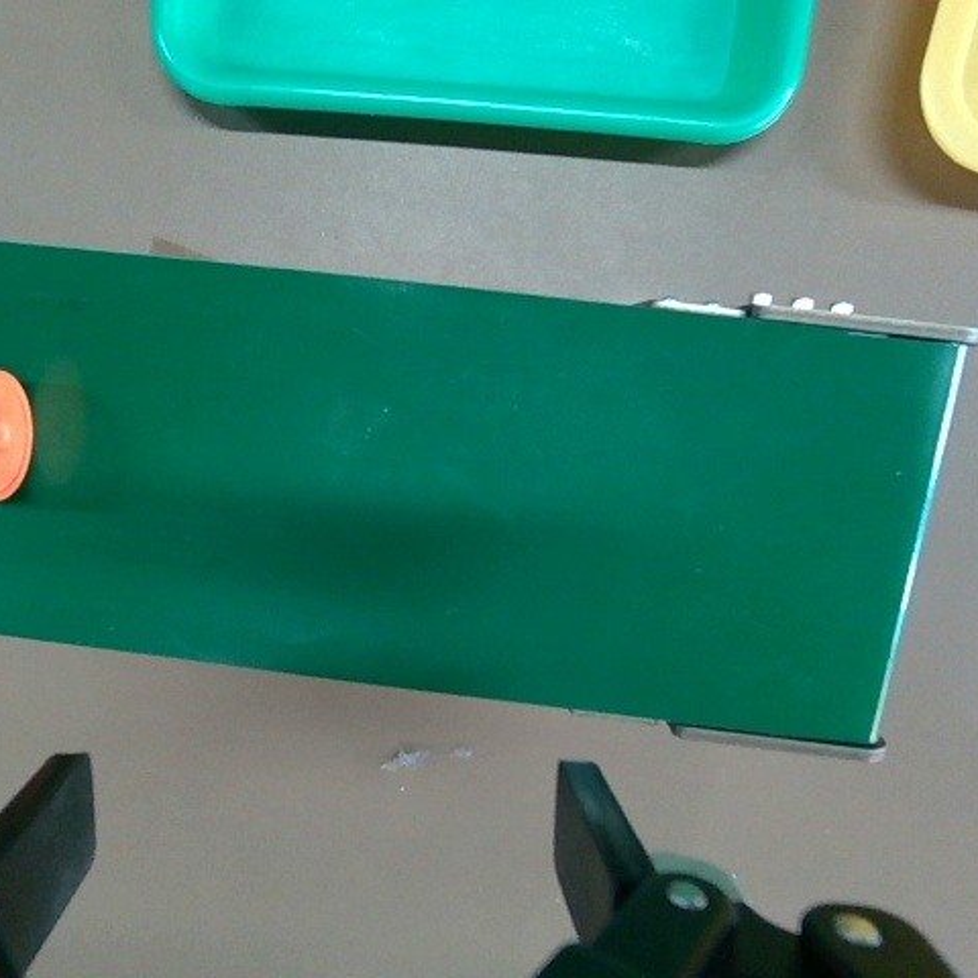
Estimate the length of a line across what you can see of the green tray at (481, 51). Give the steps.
True span ≈ 24.6 cm
Edge pixels: (168, 73), (803, 73)
Span in the image = 803 − 168 = 635 px
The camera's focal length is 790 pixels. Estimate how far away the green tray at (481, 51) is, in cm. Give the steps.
Distance = focal length × true span / span in the image = 790 × 24.6 / 635 = 30.6 cm
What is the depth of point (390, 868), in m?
0.393
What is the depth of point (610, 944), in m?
0.093
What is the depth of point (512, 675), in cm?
29.5
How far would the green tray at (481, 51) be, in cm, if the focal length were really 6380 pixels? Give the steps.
Distance = focal length × true span / span in the image = 6380 × 24.6 / 635 = 247.2 cm
